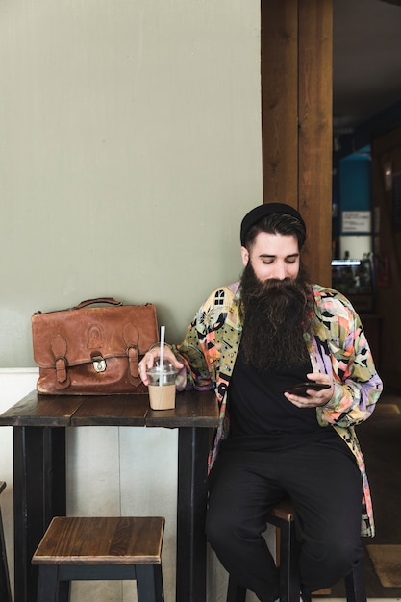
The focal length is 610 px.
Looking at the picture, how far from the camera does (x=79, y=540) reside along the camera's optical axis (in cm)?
159

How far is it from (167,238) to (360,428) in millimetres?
3315

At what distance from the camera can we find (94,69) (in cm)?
222

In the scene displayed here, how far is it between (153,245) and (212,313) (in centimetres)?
35

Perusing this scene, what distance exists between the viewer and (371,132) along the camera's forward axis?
645 cm

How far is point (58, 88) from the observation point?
2229mm

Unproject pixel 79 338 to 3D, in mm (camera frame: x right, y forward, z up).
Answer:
(-416, 2078, -130)

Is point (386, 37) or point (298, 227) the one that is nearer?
point (298, 227)

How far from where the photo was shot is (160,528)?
1.66m

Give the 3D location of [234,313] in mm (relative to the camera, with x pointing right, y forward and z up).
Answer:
(119, 2131, -46)

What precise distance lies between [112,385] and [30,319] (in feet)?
1.52

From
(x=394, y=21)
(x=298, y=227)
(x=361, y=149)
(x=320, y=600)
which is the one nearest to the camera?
(x=298, y=227)

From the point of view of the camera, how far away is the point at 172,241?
2258 mm

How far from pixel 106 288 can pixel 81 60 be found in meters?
0.84

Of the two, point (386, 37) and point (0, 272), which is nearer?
point (0, 272)

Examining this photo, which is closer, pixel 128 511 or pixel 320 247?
pixel 128 511

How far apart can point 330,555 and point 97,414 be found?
0.79 metres

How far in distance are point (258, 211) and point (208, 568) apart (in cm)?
135

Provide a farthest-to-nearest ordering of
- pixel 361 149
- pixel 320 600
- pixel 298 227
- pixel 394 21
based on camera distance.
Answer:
pixel 361 149 → pixel 394 21 → pixel 320 600 → pixel 298 227

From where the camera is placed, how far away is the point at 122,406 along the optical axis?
6.23ft

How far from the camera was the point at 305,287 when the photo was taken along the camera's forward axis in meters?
2.08

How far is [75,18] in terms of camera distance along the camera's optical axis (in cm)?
222

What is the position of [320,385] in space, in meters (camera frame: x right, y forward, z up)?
(0.35, 1.78, -0.25)
